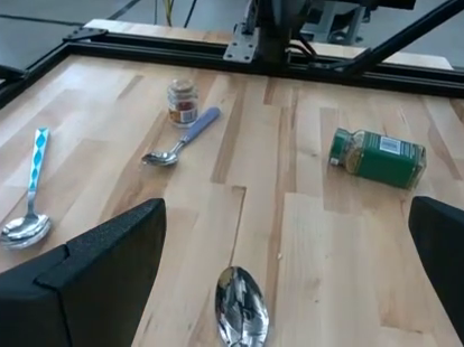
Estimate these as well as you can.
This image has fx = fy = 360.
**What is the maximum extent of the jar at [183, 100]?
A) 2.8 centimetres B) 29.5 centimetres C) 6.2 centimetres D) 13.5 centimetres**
C)

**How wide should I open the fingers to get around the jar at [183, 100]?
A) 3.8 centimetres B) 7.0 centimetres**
A)

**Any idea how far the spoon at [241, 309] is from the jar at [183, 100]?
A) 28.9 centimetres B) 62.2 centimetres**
A)

